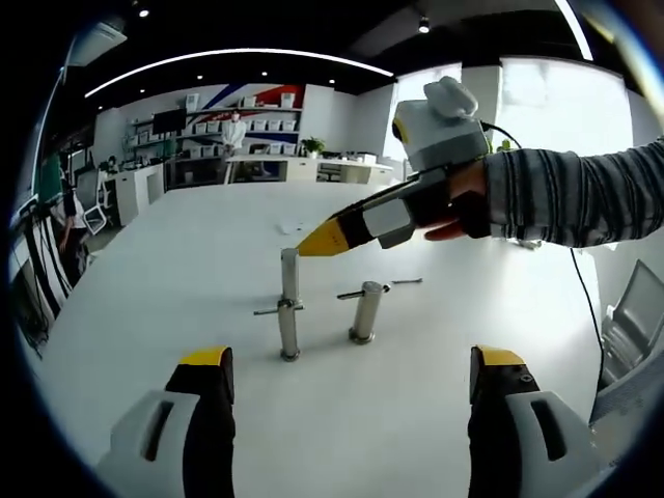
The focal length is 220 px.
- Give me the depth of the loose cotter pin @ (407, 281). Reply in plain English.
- Relative to the camera, the loose cotter pin @ (407, 281) sits at a depth of 0.32 m.
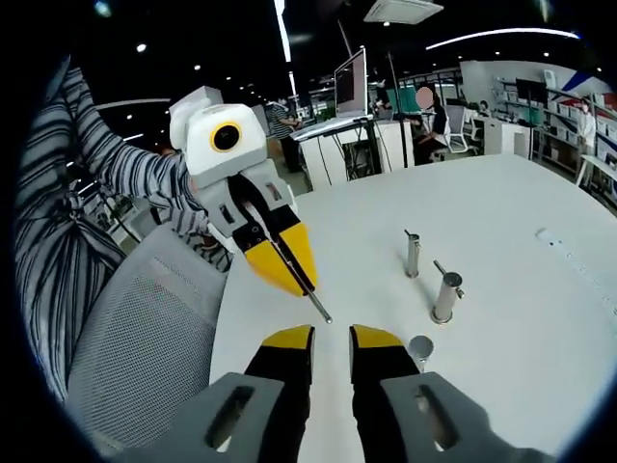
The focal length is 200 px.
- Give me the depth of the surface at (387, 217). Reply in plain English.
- Relative to the camera, the surface at (387, 217) sits at a depth of 0.38 m.
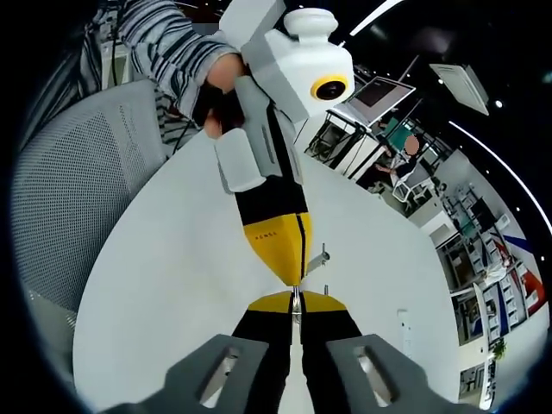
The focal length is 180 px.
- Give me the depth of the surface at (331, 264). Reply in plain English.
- Relative to the camera, the surface at (331, 264) sits at a depth of 0.32 m.
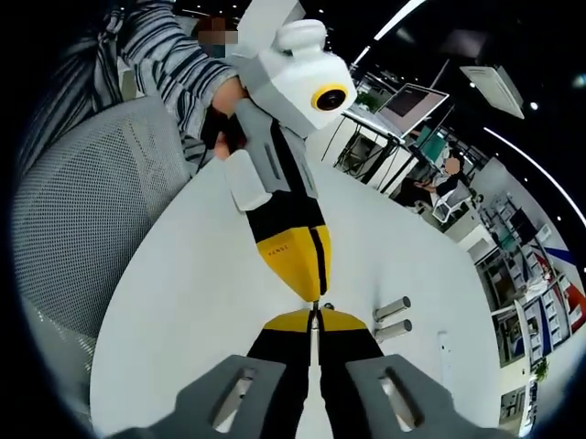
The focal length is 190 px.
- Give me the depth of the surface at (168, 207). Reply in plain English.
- Relative to the camera, the surface at (168, 207) sits at a depth of 0.24 m.
